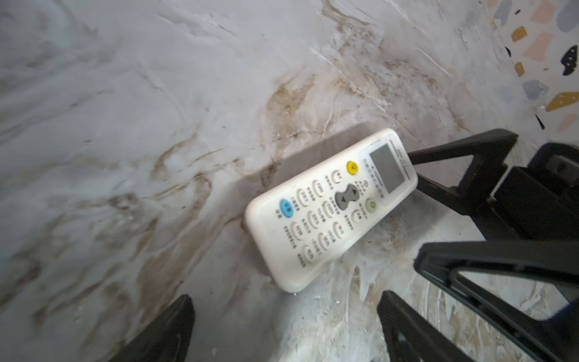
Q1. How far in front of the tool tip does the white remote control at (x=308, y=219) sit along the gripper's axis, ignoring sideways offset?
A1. About 3.3 cm

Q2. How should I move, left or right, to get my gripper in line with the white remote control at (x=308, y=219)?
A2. Right

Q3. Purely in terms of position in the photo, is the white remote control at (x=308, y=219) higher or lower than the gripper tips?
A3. Higher

